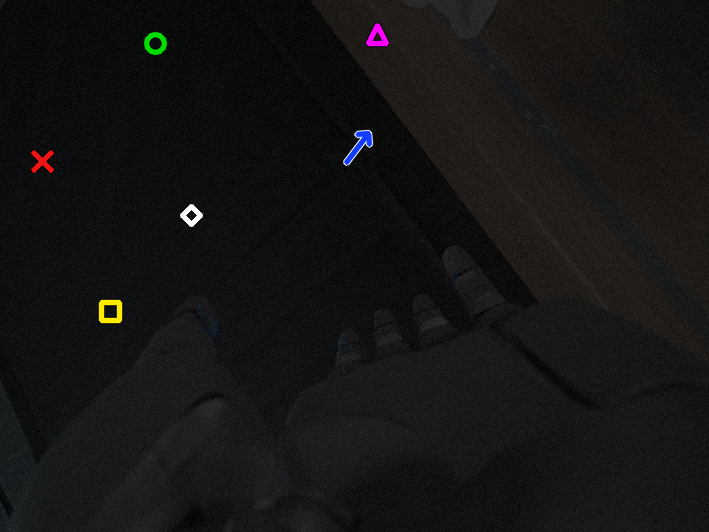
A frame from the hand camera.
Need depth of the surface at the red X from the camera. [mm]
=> Approximately 608 mm
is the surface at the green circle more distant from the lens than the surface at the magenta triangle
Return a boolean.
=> True
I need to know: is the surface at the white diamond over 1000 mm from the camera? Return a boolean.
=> False
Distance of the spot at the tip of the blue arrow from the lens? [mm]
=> Approximately 497 mm
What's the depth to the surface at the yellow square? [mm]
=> Approximately 563 mm
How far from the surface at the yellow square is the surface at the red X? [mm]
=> Approximately 309 mm
